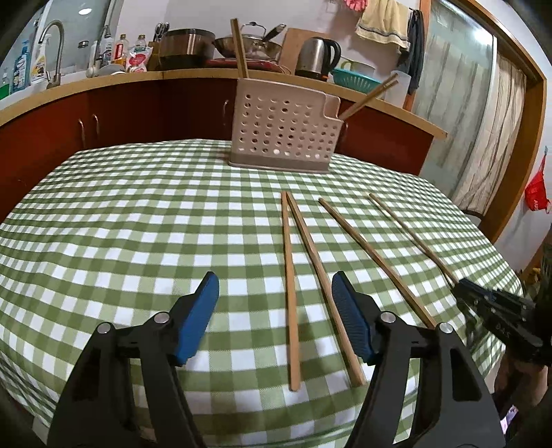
the spot at (115, 248) depth value ... 156mm
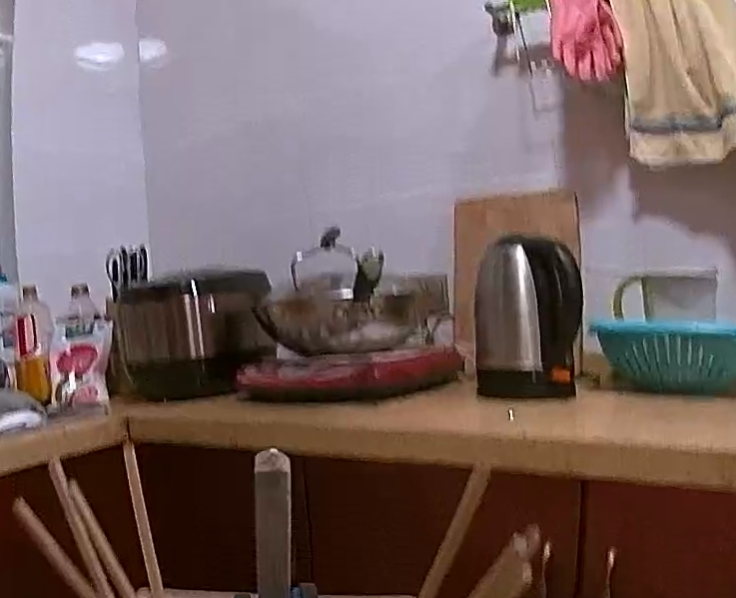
the spot at (234, 488) depth value ... 831mm
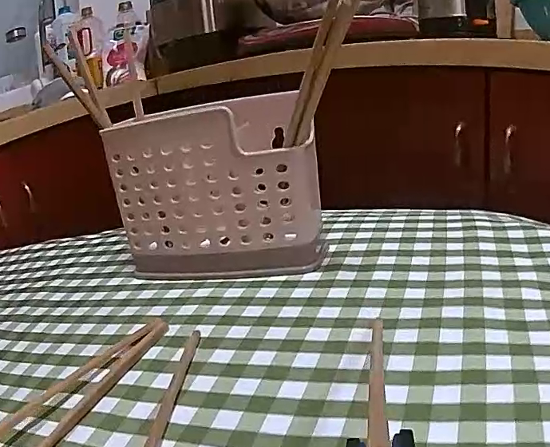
the spot at (299, 340) depth value ... 313mm
